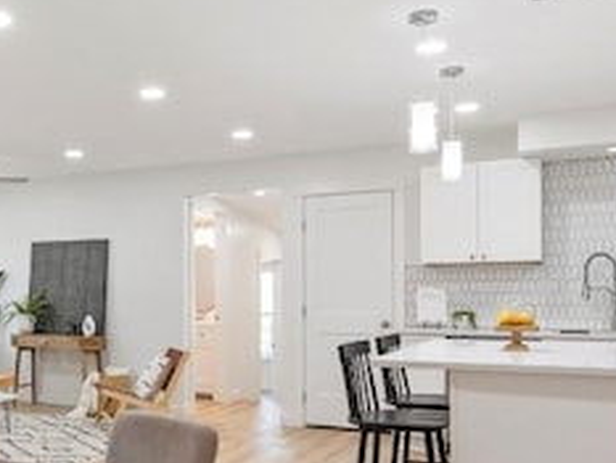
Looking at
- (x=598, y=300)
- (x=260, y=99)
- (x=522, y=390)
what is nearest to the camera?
(x=522, y=390)

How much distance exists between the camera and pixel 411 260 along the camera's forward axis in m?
6.71

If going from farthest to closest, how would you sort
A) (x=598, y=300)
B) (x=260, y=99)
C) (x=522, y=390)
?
1. (x=598, y=300)
2. (x=260, y=99)
3. (x=522, y=390)

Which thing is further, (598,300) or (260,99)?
(598,300)

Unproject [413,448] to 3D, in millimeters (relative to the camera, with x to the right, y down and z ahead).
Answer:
(723, 1605, 5728)

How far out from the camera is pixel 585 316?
241 inches

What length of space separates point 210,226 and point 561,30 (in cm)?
555

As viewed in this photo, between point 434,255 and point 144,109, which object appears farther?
point 434,255

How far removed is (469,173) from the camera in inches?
245

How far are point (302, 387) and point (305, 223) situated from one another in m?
1.49

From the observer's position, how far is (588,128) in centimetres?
573

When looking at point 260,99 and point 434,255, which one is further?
point 434,255

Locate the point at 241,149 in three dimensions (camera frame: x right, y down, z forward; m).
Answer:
(-0.63, -0.71, 6.79)

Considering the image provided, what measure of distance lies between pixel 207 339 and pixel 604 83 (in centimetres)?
511

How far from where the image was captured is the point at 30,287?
7905 millimetres

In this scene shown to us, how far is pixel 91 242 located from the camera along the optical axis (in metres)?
7.76

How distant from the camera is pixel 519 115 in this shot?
586cm

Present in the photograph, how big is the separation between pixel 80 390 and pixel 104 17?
5227 mm

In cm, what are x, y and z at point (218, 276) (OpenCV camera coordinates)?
(-107, 53, 859)

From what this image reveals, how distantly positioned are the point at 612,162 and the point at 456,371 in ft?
11.6

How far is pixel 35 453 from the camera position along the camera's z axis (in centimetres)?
519

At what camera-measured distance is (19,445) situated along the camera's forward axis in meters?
5.43

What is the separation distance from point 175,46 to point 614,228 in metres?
3.75
